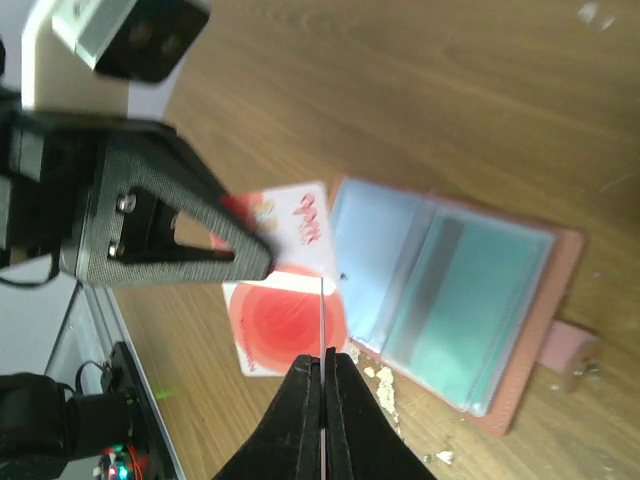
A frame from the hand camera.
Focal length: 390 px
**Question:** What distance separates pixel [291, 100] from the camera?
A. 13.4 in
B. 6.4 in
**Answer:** A

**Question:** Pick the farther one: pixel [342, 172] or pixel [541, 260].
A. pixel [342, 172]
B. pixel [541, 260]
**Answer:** A

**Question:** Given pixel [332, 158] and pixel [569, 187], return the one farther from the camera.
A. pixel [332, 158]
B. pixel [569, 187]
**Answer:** A

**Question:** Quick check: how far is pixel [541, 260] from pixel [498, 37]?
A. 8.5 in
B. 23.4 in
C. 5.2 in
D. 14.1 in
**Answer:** C

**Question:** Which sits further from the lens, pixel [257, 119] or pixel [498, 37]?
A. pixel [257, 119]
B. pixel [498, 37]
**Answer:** A

